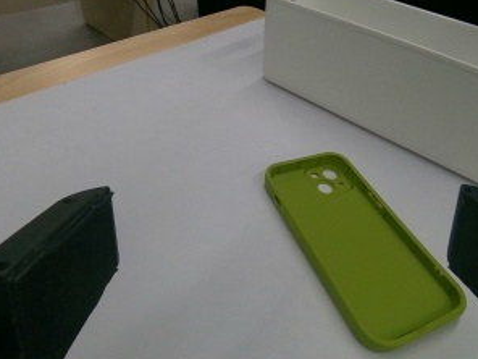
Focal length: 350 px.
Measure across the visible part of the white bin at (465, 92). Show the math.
Physical span ≈ 12.9 cm
Opposite edges: (397, 142), (436, 15)
Span in the image = √((436 − 397)² + (142 − 15)²) = 133 px
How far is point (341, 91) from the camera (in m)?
0.341
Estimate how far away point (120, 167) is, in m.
0.284
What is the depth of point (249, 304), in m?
0.210
